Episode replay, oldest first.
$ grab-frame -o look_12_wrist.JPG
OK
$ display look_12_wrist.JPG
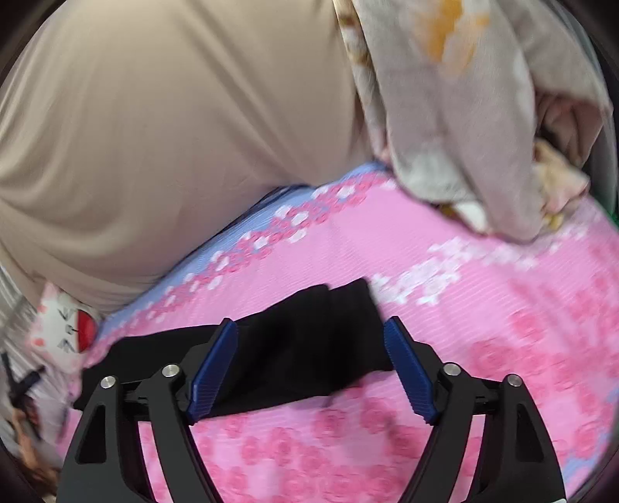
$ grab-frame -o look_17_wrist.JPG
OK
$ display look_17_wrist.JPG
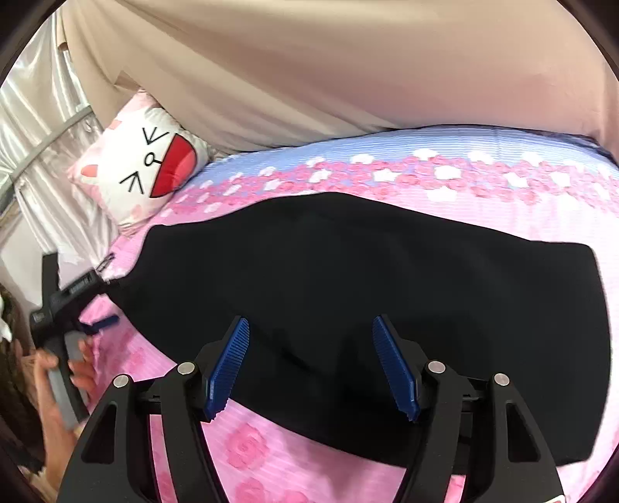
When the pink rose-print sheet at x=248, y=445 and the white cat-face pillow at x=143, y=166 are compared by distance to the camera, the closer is the pink rose-print sheet.
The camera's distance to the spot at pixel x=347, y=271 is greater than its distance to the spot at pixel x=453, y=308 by 50 millimetres.
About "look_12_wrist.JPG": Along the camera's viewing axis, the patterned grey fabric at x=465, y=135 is 252 millimetres out.
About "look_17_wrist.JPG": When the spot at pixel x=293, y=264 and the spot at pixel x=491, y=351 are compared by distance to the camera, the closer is the spot at pixel x=491, y=351.
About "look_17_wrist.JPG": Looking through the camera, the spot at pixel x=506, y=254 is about 156 millimetres away.
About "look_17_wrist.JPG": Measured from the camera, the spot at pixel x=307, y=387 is 148 millimetres away.
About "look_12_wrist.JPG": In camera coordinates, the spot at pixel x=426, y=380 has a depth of 68 millimetres.
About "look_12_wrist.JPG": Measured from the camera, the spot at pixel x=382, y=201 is 401 millimetres away.
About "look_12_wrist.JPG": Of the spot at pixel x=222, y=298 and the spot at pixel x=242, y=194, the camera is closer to the spot at pixel x=222, y=298.
